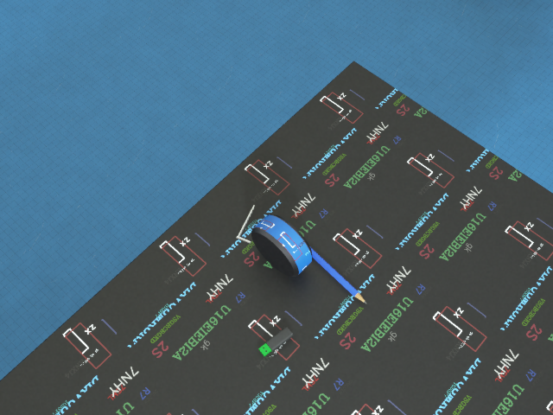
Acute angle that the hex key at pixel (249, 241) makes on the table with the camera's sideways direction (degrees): 66
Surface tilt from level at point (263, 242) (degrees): 90
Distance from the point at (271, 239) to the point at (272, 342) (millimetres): 133
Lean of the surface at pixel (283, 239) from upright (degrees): 78
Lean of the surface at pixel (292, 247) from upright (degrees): 56
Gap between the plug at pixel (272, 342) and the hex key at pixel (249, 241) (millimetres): 131
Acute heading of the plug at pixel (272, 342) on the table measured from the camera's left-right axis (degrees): 38
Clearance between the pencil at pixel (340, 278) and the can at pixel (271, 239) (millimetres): 13
